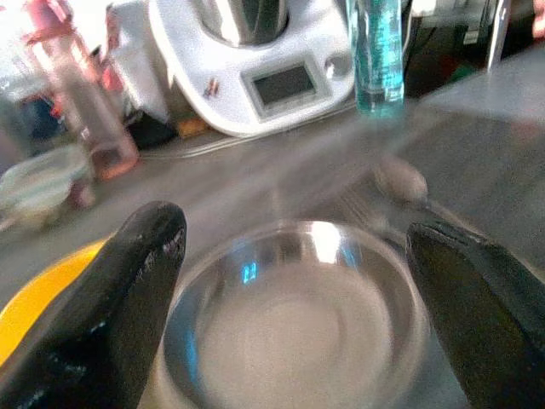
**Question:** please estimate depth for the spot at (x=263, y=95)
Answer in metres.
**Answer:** 0.512 m

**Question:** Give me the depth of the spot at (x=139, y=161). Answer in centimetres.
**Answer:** 57.5 cm

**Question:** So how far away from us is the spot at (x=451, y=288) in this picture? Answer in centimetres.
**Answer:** 7.9 cm

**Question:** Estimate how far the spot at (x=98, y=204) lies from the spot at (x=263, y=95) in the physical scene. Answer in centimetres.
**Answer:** 28.0 cm

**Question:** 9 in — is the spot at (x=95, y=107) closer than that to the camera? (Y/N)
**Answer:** N

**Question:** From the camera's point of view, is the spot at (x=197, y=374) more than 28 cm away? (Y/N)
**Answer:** N

